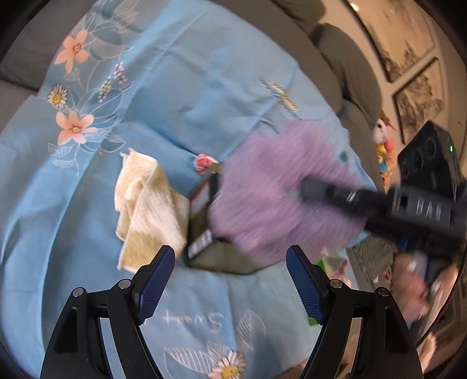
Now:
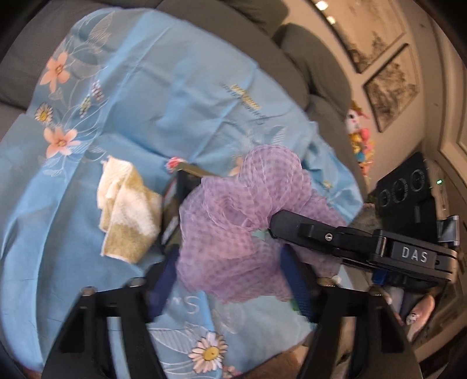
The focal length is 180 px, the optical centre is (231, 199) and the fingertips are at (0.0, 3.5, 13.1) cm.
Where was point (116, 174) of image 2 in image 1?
[138, 171]
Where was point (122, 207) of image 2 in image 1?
[144, 211]
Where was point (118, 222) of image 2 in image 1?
[138, 230]
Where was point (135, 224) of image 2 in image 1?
[158, 234]
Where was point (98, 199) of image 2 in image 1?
[116, 199]
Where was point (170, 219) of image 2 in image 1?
[200, 231]
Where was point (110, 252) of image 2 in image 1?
[128, 265]
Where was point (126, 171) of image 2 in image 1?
[149, 168]
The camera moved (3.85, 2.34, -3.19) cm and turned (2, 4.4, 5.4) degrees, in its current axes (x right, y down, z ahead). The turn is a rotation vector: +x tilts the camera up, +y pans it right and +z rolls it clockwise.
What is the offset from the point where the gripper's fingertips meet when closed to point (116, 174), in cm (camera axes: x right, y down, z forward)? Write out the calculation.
Same point in image 1: (138, 171)
Lens distortion: too large to triangulate
Depth by eye ≈ 26.9 cm
Right of the camera ≈ -20.2 cm
Down from the camera ≈ -4.4 cm
From the fingertips = (right, down, depth) - fingertips = (-20.2, -4.4, 26.9) - (0.0, 3.5, 13.1) = (-20.2, -7.9, 13.8) cm
Between the fingers? no
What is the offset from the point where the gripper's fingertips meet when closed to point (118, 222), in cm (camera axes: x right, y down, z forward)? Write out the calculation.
Same point in image 1: (138, 230)
Lens distortion: noticeable, but triangulation still works here
Corrected for the turn = (138, 230) rotated by (-2, -4.4, -5.4) degrees = (123, 248)
Disparity in y = 248 - 222 = 26 px
Pixels from centre = 248 - 199 = 49 px
Depth = (focal length * move down - pixels from centre * move ahead) / disparity = (180 * 2.34 - 49 * (-3.19)) / 26 = (421.2 - (-156.31)) / 26 = 577.51 / 26 = 22.2 cm
Right of the camera ≈ -16.3 cm
Down from the camera ≈ 3.4 cm
From the fingertips = (right, down, depth) - fingertips = (-16.3, 3.4, 22.2) - (0.0, 3.5, 13.1) = (-16.3, -0.1, 9.1) cm
Between the fingers? no
